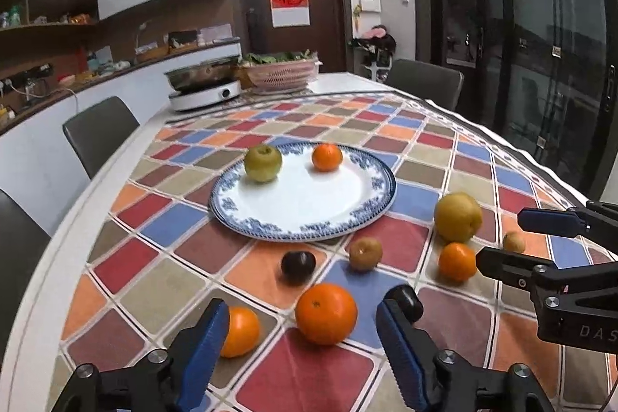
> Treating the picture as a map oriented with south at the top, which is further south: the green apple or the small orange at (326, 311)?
the green apple
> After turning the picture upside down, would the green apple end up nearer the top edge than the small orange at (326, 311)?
no
